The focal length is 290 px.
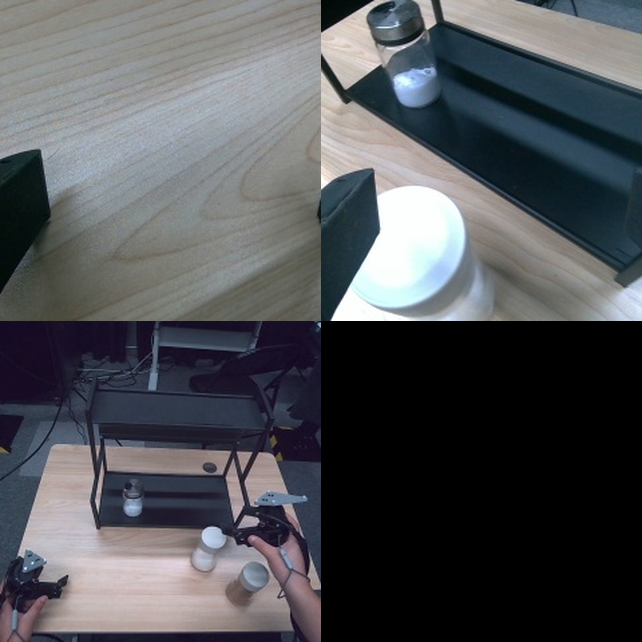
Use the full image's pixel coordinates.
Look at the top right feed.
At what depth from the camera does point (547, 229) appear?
0.276 meters

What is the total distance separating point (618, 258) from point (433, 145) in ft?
0.706

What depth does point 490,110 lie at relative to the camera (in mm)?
360

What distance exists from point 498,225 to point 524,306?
0.075 m

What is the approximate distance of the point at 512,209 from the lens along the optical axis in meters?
0.292

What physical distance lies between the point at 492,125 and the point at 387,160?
0.434 feet

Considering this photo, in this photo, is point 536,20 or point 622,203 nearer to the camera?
point 622,203

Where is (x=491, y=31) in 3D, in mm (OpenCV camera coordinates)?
(16, -209, 471)

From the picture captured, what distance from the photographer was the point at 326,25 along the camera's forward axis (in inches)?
22.49

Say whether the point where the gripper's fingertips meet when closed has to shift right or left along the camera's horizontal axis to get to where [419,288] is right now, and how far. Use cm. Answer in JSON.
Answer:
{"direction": "left", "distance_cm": 3.1}

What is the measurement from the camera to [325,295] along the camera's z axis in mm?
63

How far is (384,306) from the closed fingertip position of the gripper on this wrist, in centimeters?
7.0

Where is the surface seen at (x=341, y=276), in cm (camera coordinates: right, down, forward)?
(-3.5, 2.9, 7.0)

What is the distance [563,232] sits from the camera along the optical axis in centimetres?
26.4

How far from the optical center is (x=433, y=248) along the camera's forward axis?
12.9cm

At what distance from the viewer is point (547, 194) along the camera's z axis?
28.5 centimetres

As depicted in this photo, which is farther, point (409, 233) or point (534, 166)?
point (534, 166)

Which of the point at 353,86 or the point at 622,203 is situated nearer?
the point at 622,203

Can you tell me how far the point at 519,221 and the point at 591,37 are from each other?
0.312 metres

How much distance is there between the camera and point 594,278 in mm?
247

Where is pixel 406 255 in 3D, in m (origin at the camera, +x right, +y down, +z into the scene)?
(-0.034, 0.043, 0.129)

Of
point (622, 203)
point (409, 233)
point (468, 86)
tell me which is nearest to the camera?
point (409, 233)

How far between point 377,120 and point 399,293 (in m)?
0.303

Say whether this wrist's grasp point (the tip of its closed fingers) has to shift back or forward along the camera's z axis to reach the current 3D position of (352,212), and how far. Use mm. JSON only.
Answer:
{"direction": "back", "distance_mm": 36}

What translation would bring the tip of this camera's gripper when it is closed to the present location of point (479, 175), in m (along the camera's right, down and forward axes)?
(-0.008, 0.007, 0.192)

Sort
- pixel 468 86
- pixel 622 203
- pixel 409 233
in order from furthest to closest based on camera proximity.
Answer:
pixel 468 86 > pixel 622 203 > pixel 409 233

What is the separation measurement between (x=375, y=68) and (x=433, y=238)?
1.228 feet
